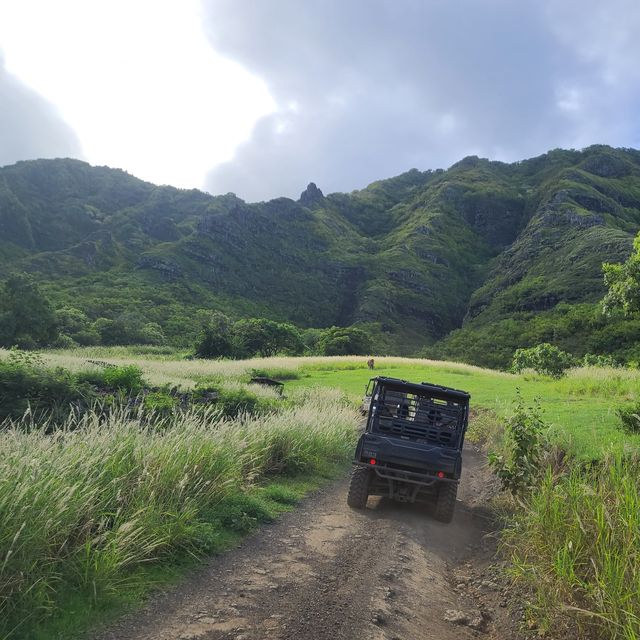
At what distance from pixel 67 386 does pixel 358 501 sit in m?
8.39

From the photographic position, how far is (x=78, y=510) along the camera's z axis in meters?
4.84

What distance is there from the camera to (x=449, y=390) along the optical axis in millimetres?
9453

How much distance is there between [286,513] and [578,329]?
7102 centimetres

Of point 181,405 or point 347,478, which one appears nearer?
point 347,478

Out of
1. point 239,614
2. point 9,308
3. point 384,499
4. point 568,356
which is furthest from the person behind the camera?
point 9,308

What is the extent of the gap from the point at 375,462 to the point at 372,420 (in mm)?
975

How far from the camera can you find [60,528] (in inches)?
182

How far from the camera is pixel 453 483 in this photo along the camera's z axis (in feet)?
28.5

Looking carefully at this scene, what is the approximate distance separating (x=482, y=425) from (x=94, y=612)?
15788 millimetres

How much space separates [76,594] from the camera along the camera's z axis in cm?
435

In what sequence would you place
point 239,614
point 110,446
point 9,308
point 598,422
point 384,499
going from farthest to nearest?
point 9,308 > point 598,422 > point 384,499 > point 110,446 > point 239,614

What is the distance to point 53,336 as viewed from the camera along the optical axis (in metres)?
60.8

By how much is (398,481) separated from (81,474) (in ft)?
19.0

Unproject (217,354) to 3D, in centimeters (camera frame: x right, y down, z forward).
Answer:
(-1177, 396, 5466)

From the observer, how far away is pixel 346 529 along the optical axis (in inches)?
304

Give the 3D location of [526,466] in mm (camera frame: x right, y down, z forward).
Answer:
(3487, 2474, 8039)

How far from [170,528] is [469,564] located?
4.38 meters

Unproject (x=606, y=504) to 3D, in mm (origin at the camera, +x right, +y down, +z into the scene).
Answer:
(3028, 1950, 5031)

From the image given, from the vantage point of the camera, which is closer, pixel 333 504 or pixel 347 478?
pixel 333 504

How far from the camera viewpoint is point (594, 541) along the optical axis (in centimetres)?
462

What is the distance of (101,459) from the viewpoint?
19.7 feet

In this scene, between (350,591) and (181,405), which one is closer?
(350,591)
